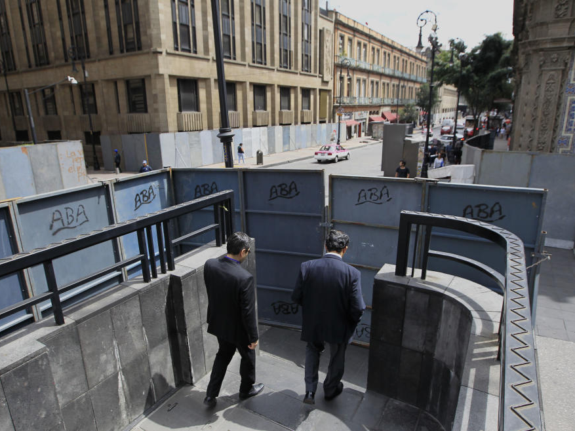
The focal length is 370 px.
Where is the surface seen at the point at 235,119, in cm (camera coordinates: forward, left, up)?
(3085, 431, 798)

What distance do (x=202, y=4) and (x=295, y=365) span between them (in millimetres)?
27426

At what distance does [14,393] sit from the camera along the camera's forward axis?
2343 mm

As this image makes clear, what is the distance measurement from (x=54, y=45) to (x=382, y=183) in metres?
32.2

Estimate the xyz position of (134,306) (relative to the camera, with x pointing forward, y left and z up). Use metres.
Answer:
(3.43, 1.42, -0.85)

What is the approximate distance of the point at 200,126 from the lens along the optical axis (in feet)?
90.9

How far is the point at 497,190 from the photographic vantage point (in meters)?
5.35

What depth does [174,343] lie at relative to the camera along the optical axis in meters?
3.96

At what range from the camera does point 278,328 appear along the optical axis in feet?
24.6

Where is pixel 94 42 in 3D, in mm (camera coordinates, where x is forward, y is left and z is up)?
(26072, 13695, 12276)

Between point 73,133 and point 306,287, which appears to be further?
point 73,133

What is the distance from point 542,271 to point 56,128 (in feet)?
114

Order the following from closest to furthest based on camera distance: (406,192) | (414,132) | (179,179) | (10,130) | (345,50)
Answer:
(406,192) → (179,179) → (10,130) → (345,50) → (414,132)

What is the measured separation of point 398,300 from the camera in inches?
159

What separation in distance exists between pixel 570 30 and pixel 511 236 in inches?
451

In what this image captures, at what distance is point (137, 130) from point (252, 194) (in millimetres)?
21993

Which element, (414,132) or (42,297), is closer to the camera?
(42,297)

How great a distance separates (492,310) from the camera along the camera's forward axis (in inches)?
145

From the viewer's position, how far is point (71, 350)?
9.44ft

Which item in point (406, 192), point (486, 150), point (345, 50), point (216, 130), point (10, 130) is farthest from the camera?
point (345, 50)

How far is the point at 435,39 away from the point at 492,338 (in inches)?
815

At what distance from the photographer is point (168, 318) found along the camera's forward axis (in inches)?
152
